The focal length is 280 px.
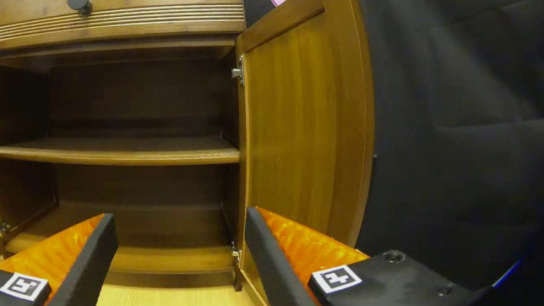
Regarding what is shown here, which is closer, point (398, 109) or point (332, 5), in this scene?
point (332, 5)

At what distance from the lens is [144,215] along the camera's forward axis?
768mm

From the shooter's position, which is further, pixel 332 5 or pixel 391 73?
pixel 391 73

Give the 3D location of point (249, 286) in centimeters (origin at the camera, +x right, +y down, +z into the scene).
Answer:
(-1.7, 30.7, 49.8)

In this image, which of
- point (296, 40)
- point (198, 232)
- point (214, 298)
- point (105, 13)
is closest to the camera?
point (296, 40)

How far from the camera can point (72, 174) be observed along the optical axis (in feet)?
2.286

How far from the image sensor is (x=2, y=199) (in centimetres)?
39.1

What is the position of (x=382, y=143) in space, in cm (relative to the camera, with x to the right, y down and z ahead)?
(44.5, -2.0, 102.9)

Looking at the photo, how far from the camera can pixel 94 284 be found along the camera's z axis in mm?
89

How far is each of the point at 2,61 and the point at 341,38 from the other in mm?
617

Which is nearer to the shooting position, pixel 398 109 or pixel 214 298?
pixel 214 298

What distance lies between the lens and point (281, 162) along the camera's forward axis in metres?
0.354

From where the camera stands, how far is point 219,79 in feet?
2.549

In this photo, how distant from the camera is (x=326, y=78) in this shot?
23.8cm

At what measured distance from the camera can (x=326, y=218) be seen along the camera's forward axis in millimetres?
259

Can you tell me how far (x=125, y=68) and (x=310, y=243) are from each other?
793 millimetres

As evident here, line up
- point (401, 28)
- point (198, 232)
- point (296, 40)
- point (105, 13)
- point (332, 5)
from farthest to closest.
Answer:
point (401, 28) → point (198, 232) → point (105, 13) → point (296, 40) → point (332, 5)

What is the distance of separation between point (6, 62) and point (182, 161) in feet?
1.527

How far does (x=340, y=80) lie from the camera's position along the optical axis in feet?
0.722

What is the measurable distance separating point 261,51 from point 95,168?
69.2 centimetres

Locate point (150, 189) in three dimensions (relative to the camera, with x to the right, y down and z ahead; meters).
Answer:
(-0.376, 0.146, 0.807)

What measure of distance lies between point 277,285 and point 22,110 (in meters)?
0.743

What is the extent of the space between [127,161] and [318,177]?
0.331 meters
